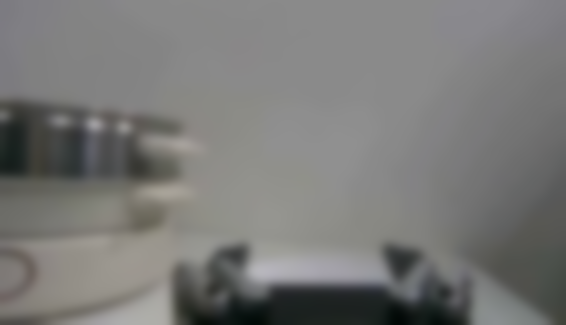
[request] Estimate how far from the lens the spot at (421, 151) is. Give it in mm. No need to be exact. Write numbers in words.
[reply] seven hundred twenty-nine millimetres
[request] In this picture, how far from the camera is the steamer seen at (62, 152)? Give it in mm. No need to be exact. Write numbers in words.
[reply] three hundred sixty-two millimetres
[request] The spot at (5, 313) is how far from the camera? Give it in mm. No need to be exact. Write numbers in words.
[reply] three hundred fifty-two millimetres
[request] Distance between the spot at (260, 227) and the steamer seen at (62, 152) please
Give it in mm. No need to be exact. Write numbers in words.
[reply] four hundred seventy millimetres
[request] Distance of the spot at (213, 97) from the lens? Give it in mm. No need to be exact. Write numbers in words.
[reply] seven hundred sixty-nine millimetres
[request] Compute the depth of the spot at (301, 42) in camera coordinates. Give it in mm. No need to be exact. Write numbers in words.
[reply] seven hundred forty-three millimetres
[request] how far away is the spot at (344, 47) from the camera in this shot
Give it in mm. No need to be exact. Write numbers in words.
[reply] seven hundred thirty-three millimetres
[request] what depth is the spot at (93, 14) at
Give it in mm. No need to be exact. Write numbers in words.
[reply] seven hundred ninety-two millimetres
